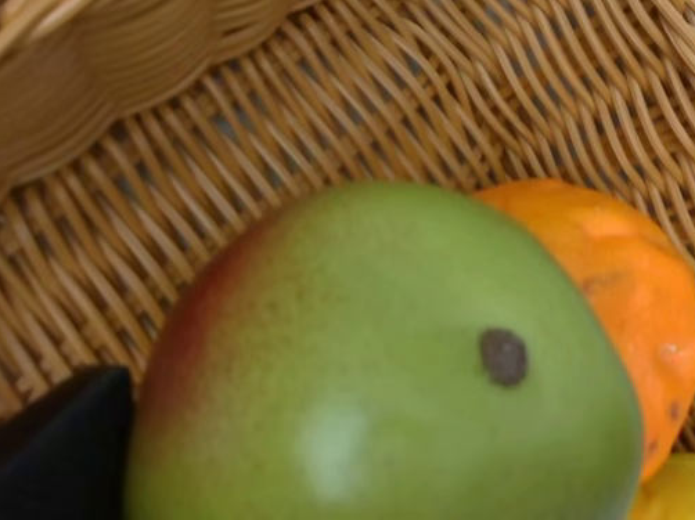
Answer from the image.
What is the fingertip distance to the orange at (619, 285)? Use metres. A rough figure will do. 0.08
